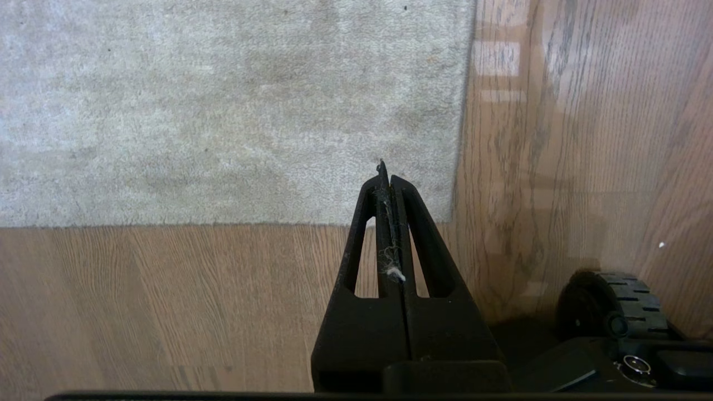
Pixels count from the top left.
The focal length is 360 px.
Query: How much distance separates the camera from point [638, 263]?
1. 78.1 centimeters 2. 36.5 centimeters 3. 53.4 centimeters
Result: 3. 53.4 centimeters
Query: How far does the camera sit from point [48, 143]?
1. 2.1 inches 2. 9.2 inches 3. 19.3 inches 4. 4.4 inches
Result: 3. 19.3 inches
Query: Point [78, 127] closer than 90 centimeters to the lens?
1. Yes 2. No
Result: 1. Yes
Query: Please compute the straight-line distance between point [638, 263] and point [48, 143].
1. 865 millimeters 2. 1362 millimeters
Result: 1. 865 millimeters
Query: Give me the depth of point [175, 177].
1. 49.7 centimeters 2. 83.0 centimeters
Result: 1. 49.7 centimeters
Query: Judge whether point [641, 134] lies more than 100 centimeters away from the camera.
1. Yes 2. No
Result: 2. No
